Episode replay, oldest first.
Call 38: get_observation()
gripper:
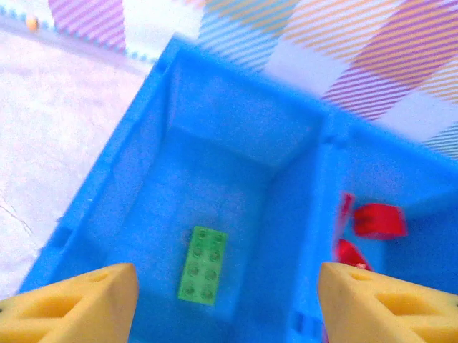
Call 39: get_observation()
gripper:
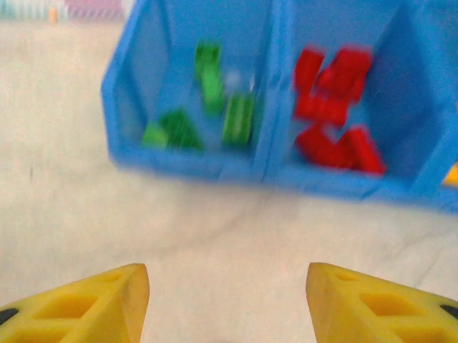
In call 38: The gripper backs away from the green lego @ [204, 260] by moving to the right.
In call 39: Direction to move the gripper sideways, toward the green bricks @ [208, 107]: left.
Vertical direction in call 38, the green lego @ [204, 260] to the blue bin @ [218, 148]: up.
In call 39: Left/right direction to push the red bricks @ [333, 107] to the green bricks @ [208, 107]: left.
